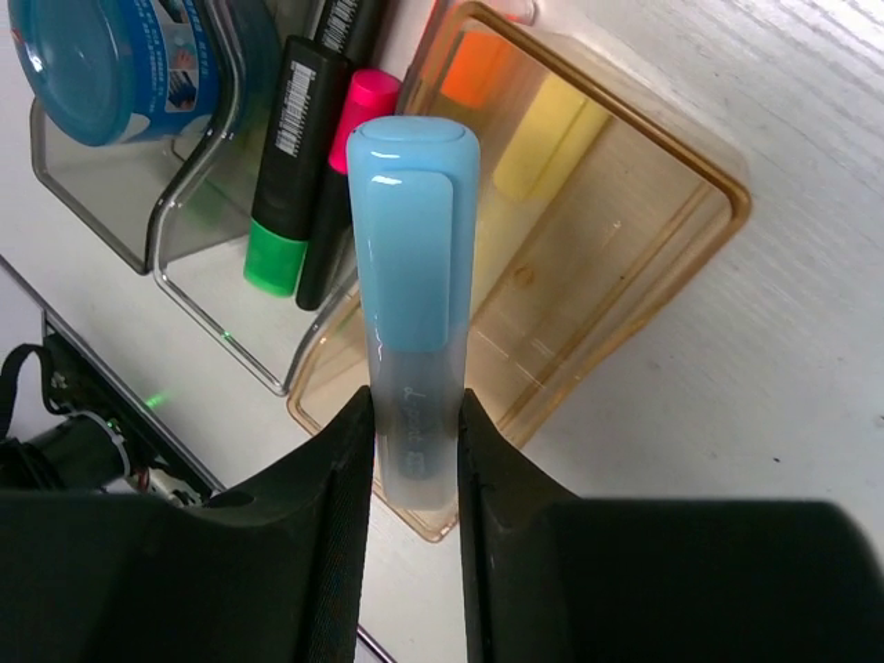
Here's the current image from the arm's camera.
The light-blue cap at (412, 166) has a width of 2.2 cm.
The picture puts the light-blue cap at (412, 166) at a depth of 9.2 cm.
The estimated length of the light-blue cap at (412, 166) is 4.7 cm.
